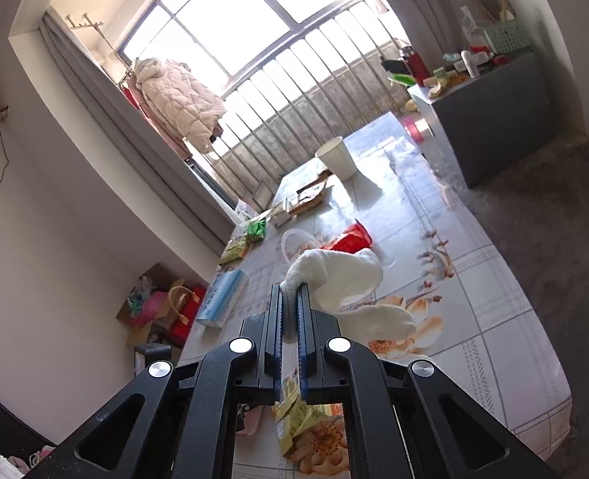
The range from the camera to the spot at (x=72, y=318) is 113 centimeters.
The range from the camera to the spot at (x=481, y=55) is 63 centimeters.
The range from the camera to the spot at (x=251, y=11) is 168 centimeters.
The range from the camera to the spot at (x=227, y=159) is 252 centimeters.
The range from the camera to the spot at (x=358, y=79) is 184 centimeters.
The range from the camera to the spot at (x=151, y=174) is 136 centimeters.
